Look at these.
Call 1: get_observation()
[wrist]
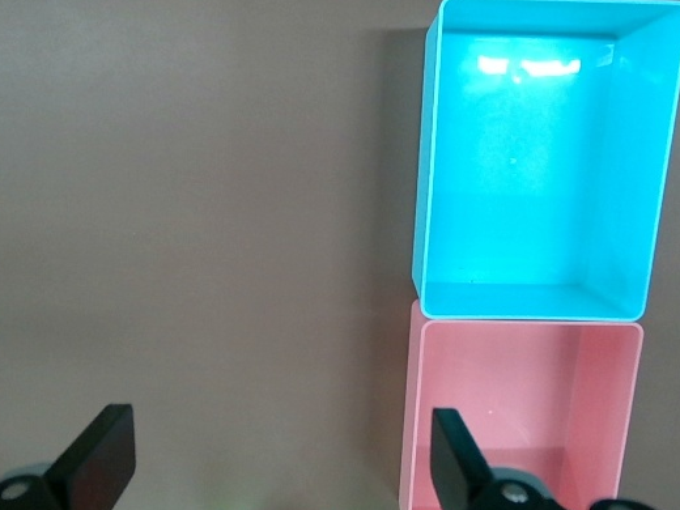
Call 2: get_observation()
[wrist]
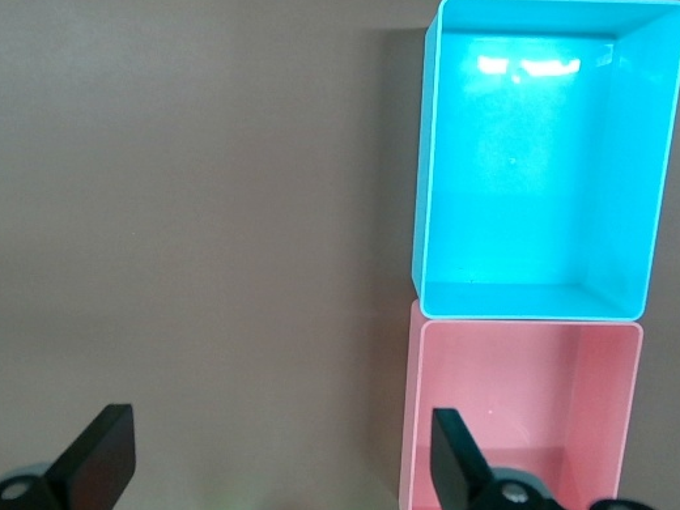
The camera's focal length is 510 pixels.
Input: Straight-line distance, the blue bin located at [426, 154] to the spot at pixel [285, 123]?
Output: About 16.9 cm.
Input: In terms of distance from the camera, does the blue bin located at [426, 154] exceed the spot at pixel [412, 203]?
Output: Nope.
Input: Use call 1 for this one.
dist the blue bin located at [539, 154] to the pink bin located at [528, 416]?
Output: About 34.0 cm.
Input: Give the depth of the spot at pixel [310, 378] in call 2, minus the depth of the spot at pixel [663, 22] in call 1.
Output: 15.1 cm.
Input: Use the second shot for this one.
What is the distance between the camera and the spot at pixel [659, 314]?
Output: About 65.3 cm.
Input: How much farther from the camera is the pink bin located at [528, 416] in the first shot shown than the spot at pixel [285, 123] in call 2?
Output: 10.2 cm.
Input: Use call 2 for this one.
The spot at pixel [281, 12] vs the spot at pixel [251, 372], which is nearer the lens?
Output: The spot at pixel [281, 12].
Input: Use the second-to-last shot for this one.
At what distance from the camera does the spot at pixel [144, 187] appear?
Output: About 58.6 cm.
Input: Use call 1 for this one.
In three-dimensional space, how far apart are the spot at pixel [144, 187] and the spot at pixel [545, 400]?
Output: About 57.4 cm.
